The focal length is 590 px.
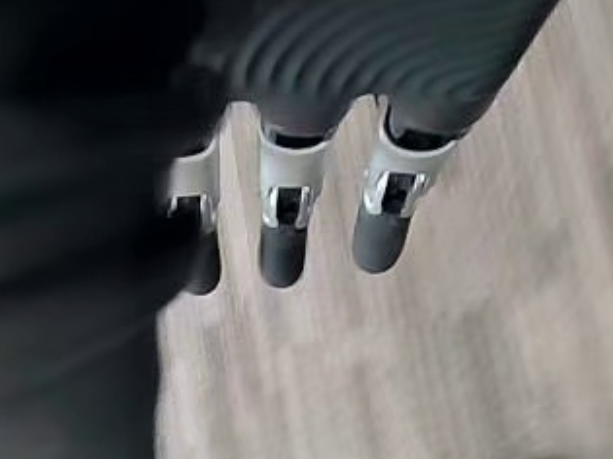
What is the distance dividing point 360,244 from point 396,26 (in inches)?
4.63

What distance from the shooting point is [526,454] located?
52.0 cm

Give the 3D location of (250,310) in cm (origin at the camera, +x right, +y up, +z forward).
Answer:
(-6.2, -9.0, 64.8)

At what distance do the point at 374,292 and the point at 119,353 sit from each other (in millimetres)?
548

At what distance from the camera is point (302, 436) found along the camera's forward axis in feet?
1.951

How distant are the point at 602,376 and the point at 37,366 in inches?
21.68

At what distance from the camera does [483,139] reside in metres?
0.599

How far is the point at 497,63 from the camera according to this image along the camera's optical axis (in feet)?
0.310

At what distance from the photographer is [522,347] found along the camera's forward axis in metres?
0.543

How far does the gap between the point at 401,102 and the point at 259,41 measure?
32 mm

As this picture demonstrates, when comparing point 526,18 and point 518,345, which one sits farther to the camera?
point 518,345

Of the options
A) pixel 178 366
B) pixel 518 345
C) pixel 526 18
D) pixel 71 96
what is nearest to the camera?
pixel 71 96

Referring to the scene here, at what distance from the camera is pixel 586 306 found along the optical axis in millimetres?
535

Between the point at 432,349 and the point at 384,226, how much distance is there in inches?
16.37

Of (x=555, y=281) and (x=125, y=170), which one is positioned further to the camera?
(x=555, y=281)

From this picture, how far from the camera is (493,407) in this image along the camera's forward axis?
0.537 metres

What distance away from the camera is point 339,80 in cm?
8.7

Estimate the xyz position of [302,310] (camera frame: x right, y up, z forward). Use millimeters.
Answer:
(-4, -86, 625)

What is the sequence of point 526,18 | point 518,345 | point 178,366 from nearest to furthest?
point 526,18, point 518,345, point 178,366

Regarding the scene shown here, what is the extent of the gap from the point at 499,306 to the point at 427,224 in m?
0.103

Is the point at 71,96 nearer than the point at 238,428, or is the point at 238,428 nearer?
the point at 71,96

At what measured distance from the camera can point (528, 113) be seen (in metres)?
0.589

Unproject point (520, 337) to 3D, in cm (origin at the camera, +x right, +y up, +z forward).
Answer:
(19.0, -9.9, 54.5)
